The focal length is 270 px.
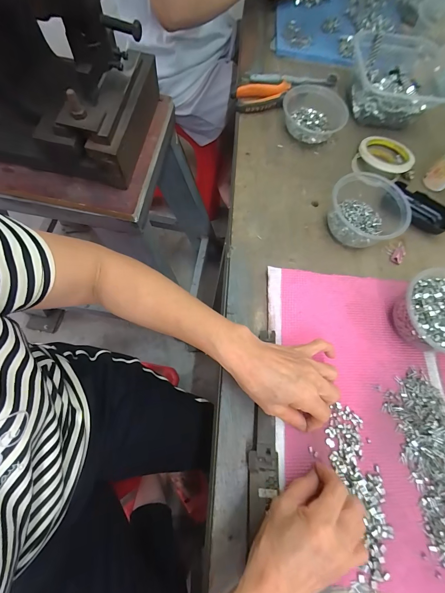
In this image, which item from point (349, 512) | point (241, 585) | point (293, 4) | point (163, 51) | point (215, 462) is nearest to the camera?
point (241, 585)

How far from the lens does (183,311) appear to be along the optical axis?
0.997 feet

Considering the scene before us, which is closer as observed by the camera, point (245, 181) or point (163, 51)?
point (245, 181)

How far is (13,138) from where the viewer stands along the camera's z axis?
443mm

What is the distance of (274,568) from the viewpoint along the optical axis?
0.229 metres

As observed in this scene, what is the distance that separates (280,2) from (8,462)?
0.957 meters

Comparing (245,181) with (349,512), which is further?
(245,181)

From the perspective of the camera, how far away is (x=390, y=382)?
0.361 meters

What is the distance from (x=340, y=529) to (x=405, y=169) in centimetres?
54.3

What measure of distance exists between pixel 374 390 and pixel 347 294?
0.134 m

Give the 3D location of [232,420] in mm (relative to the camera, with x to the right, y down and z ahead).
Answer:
(13, 155, 339)

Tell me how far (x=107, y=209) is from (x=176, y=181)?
422mm

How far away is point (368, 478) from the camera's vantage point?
0.316m

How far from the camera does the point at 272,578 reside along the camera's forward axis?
22.6 cm

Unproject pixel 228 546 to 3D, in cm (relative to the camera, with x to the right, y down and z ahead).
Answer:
(0.6, 27.0, 29.3)

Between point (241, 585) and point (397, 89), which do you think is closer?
point (241, 585)

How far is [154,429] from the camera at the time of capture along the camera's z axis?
1.676 feet

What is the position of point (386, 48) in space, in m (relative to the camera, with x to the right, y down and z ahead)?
(0.323, -0.489, 0.534)

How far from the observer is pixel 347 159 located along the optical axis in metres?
0.511

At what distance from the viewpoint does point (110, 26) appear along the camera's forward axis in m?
0.354

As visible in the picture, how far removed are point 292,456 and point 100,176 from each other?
1.649 feet

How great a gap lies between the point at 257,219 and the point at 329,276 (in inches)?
5.69

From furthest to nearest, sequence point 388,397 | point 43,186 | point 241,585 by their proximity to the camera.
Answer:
1. point 43,186
2. point 388,397
3. point 241,585
